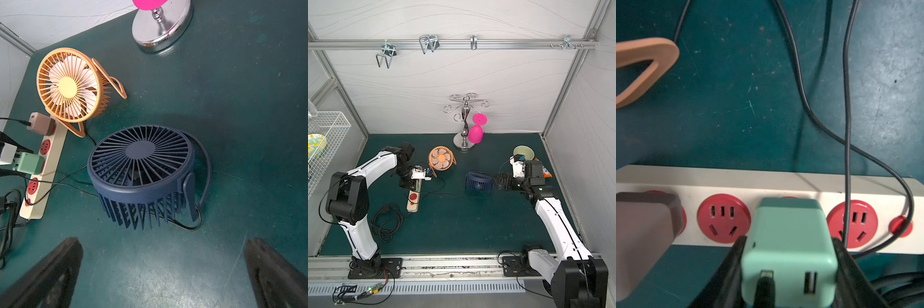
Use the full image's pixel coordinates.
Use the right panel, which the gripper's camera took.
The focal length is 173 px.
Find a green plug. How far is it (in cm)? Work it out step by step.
Location: (788, 234)
Edge pixels: (743, 251), (835, 254)
Size in pixels = √((835 - 743)² + (254 - 251)²) = 92 px
True size ≈ 3.8 cm
Depth = focal length · true size / size in pixels = 173 · 3.8 / 92 = 7.1 cm
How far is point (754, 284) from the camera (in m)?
0.070
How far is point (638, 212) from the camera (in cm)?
8.7
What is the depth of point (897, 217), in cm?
11.4
